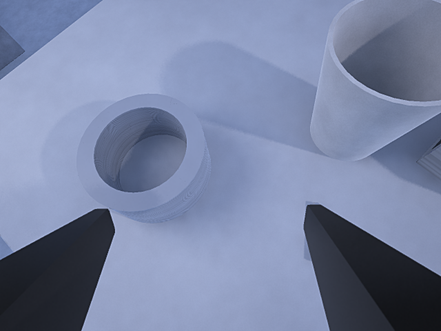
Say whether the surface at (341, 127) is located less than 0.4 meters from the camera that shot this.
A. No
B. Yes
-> B.
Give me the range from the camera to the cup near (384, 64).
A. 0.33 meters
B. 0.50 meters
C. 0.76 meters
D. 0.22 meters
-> D.
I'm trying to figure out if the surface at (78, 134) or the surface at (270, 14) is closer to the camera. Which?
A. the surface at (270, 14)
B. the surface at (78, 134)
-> B.
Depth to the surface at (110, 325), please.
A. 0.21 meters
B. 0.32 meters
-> A.
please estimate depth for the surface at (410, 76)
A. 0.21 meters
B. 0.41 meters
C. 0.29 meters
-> A.
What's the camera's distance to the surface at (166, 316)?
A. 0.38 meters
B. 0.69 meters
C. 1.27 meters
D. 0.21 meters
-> D.
